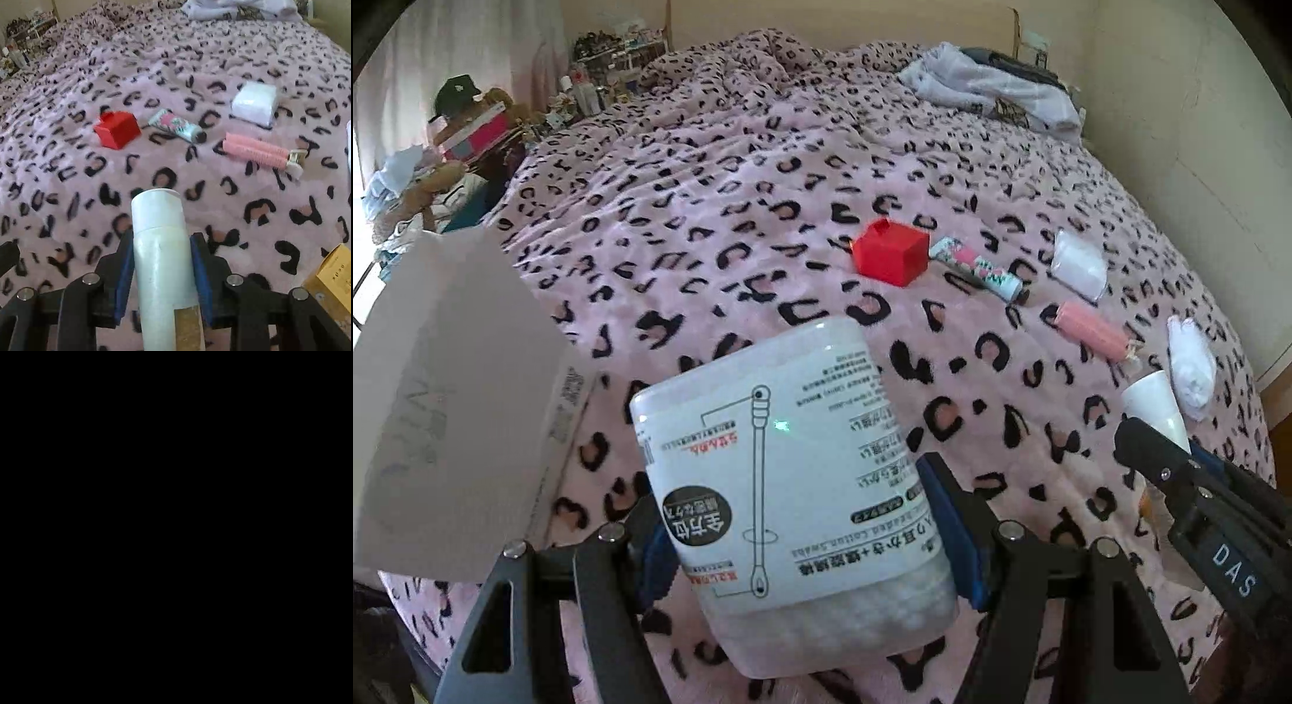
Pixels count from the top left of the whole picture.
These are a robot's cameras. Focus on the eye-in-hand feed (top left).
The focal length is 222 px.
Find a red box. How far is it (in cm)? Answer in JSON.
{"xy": [118, 130], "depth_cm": 31.5}
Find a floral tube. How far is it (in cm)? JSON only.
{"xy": [177, 126], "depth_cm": 31.7}
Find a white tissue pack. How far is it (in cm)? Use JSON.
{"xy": [254, 103], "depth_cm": 27.4}
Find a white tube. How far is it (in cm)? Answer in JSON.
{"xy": [166, 272], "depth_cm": 9.5}
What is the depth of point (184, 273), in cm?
9.6
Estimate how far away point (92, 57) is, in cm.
60.4
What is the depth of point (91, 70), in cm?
58.6
